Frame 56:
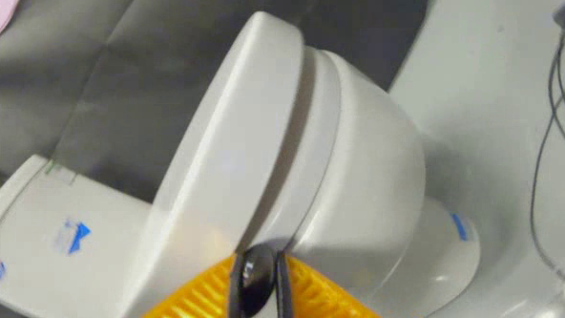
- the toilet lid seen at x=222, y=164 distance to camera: 6 inches
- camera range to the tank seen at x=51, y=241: 15 inches
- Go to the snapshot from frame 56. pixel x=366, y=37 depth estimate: 28 inches
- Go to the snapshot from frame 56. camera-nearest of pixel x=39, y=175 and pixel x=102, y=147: Pixel x=39, y=175
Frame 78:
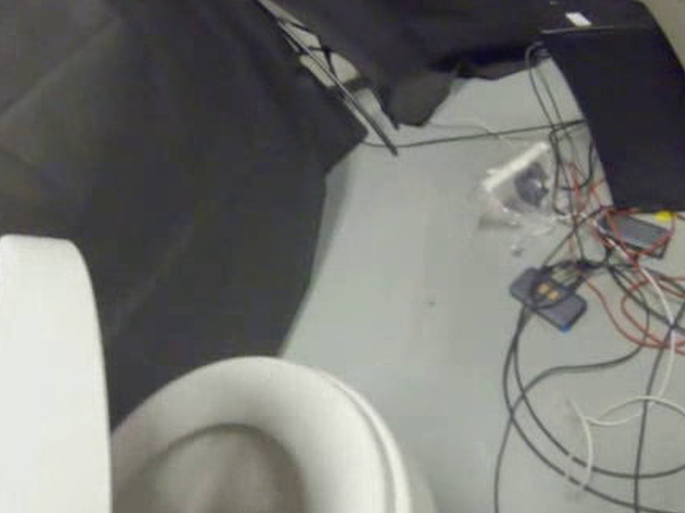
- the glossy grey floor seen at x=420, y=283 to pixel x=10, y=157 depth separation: 15 inches
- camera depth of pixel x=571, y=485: 24 inches
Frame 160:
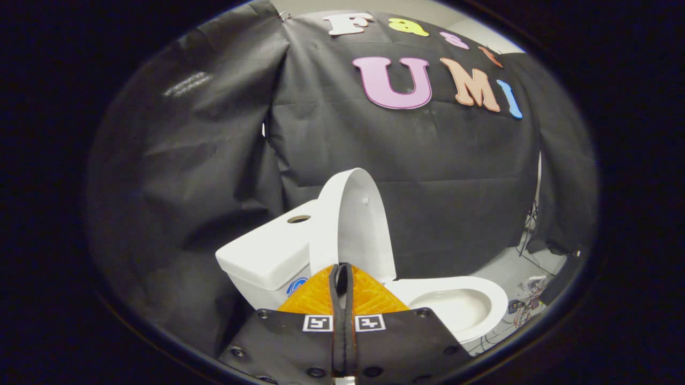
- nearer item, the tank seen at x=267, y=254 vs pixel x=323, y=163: The tank seen at x=267, y=254
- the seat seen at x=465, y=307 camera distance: 13 inches
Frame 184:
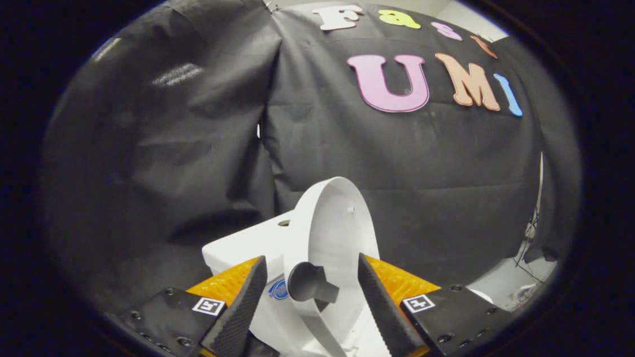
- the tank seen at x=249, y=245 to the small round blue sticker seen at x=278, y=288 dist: 3 inches
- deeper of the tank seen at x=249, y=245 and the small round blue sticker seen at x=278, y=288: The tank
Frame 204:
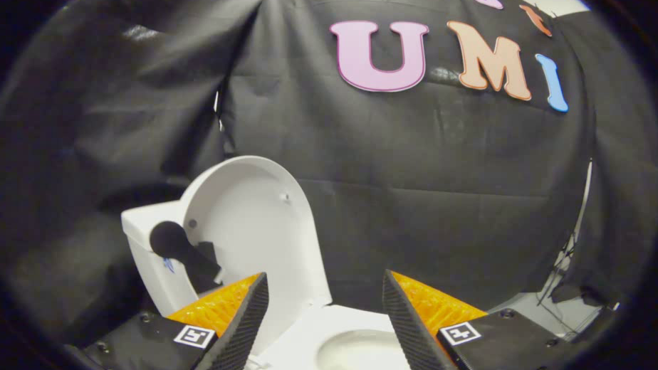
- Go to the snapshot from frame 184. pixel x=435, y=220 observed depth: 23 inches
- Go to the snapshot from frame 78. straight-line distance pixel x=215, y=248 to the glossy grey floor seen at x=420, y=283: 15 inches
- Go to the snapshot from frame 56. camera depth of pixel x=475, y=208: 19 inches
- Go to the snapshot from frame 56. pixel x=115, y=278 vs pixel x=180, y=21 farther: Pixel x=180, y=21
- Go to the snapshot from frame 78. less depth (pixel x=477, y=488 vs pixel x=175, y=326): Pixel x=477, y=488
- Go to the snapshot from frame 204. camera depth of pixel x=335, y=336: 14 inches
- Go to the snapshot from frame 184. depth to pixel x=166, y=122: 12 inches
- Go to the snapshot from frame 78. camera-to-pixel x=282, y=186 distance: 39 inches
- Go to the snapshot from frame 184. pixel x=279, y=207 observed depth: 26 inches
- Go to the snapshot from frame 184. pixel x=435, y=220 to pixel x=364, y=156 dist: 16 inches
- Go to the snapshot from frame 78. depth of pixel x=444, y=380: 31 inches
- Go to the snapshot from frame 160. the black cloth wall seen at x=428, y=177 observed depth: 24 inches
